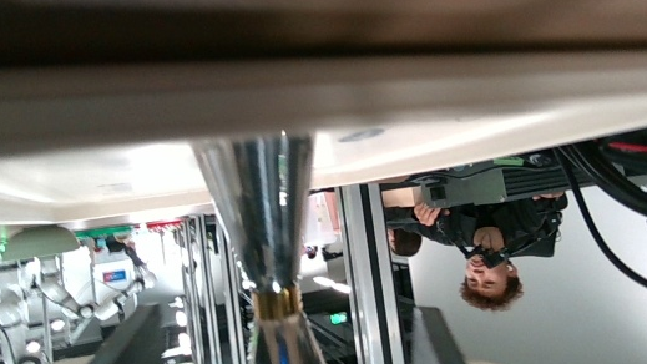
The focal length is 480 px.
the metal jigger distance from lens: 10.4cm.
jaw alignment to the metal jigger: Left 0.3cm, up 6.3cm.
